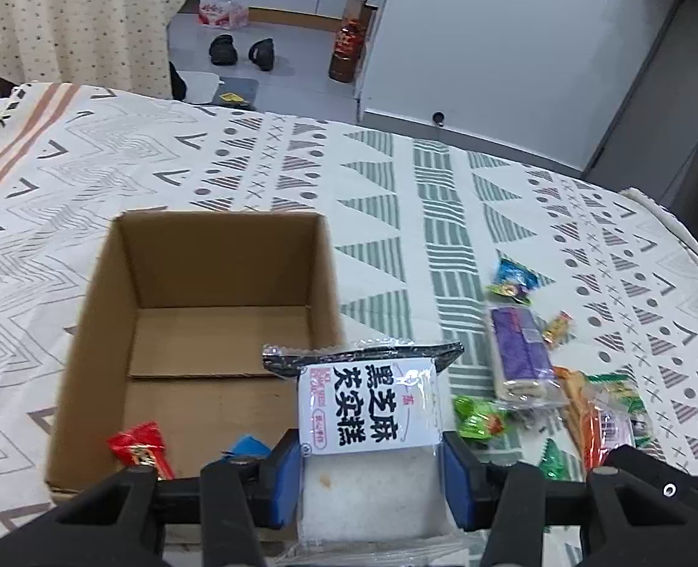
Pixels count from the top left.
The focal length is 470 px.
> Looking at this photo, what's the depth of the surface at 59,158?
The depth is 50.7 cm.
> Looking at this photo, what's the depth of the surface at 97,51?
The depth is 69.5 cm.
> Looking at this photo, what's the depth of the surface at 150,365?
The depth is 32.0 cm.
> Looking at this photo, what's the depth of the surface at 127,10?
The depth is 69.6 cm.
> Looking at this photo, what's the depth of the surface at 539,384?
The depth is 32.7 cm.
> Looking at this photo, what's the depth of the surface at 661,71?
The depth is 123.0 cm.
